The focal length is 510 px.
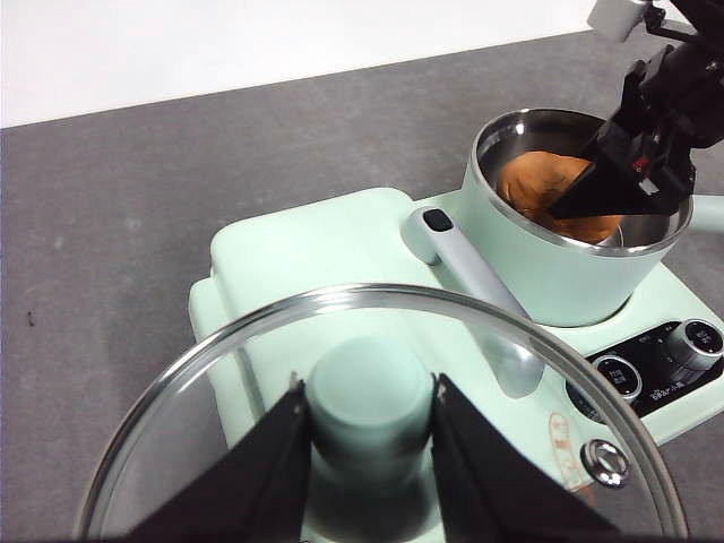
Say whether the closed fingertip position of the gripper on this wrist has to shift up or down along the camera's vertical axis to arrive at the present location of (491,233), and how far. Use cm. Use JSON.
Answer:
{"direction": "up", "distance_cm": 5.7}

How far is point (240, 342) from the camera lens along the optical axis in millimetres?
174

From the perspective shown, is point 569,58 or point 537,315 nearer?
point 537,315

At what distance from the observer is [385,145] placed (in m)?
0.60

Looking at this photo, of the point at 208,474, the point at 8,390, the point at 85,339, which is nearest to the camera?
the point at 208,474

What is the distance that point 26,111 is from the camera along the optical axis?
0.57 meters

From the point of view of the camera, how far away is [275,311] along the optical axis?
0.18 metres

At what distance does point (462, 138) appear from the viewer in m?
0.62

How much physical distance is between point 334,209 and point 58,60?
0.38 meters

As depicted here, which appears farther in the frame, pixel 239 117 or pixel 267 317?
pixel 239 117

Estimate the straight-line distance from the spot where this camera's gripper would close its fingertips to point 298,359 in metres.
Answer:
0.20

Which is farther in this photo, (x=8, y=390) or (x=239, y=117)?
(x=239, y=117)

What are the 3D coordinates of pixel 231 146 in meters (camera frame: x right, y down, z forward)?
(-0.158, -0.142, 0.583)

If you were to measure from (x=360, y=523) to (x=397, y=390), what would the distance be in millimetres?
30

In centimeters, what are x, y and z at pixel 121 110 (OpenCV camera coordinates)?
(-29.5, -19.2, 61.3)

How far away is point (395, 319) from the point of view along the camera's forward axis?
0.34m

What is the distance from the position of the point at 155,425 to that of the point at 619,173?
31.3cm

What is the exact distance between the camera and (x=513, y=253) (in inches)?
13.84

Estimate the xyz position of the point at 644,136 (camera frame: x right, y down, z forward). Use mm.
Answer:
(174, -87, 329)

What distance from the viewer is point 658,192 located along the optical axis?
0.34 metres

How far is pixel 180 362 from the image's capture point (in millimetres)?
165

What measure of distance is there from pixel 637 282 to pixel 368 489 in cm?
32.3

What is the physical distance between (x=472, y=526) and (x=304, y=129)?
1.903ft

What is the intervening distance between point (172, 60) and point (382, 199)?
1.159 ft

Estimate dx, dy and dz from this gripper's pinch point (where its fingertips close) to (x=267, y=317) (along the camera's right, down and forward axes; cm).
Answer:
(-3.7, -1.4, 5.5)

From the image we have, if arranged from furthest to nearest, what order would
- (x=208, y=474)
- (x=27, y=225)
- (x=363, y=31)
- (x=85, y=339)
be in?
1. (x=363, y=31)
2. (x=27, y=225)
3. (x=85, y=339)
4. (x=208, y=474)

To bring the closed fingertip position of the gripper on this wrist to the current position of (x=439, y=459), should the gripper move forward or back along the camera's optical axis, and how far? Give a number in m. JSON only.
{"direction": "back", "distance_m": 0.027}
